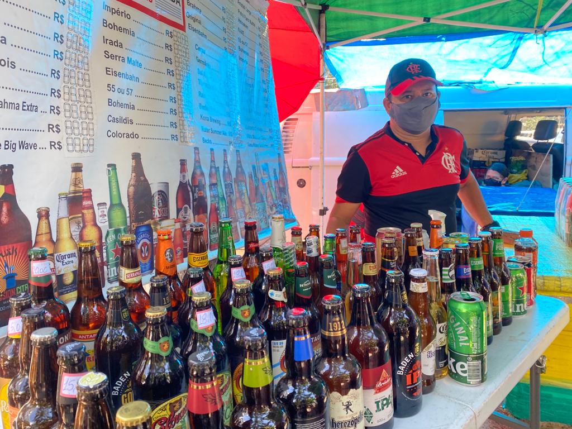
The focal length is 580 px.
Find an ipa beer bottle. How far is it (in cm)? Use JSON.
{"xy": [402, 347], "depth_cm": 101.0}
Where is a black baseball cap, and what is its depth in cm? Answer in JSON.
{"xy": [409, 75], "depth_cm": 194.5}
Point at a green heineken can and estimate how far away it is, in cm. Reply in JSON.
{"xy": [467, 338], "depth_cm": 107.2}
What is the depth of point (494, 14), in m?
2.19
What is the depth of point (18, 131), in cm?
98.8
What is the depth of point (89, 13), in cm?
110.0
